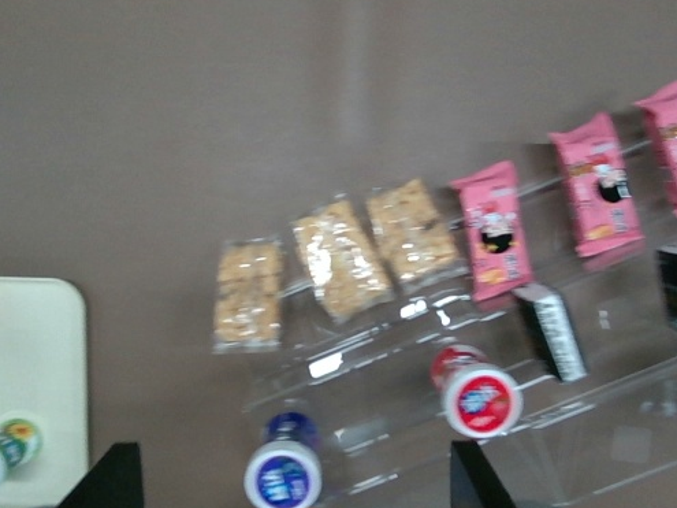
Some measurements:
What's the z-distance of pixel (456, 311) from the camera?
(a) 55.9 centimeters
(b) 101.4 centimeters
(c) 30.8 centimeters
(a)
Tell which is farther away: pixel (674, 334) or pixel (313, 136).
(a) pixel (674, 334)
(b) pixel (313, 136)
(b)
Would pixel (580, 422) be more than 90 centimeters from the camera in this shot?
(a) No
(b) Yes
(a)
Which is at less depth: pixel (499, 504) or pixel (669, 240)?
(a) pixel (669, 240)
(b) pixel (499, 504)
(b)
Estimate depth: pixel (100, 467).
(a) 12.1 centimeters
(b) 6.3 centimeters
(a)
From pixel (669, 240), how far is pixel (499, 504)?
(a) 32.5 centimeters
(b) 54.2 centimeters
(b)
